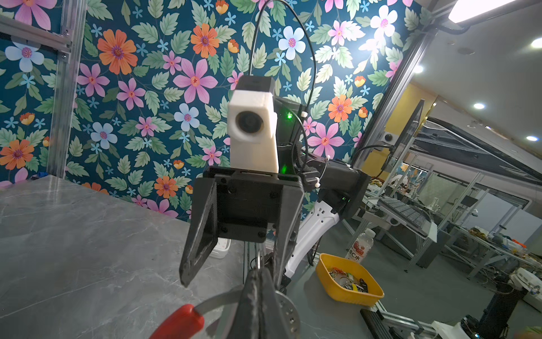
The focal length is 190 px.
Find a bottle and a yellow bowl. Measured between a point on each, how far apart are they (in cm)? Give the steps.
Bottle: pixel (356, 253), depth ≈ 86.5 cm
Yellow bowl: pixel (330, 262), depth ≈ 78.9 cm
Difference across the image ≈ 14.9 cm
Depth difference = 86.5 − 78.9 = 7.6 cm
Straight-line distance = √(difference across the image² + depth difference²) = √(14.9² + 7.6²) = 16.7 cm
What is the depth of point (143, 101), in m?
0.650
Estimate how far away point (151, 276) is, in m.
0.481
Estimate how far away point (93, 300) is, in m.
0.387
